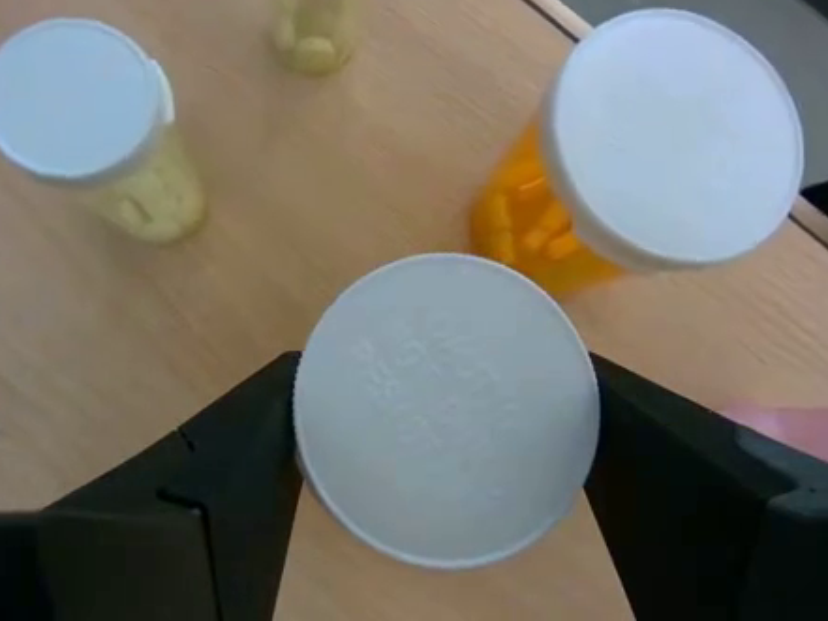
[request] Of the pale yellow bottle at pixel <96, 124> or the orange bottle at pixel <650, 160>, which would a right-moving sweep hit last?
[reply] the orange bottle
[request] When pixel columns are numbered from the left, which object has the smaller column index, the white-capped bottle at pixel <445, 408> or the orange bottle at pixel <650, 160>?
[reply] the white-capped bottle
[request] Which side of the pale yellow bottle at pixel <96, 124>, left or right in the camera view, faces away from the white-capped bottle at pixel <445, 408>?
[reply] left
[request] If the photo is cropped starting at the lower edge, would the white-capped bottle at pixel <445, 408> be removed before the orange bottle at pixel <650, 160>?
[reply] yes
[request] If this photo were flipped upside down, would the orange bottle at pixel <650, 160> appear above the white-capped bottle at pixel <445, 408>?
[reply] no
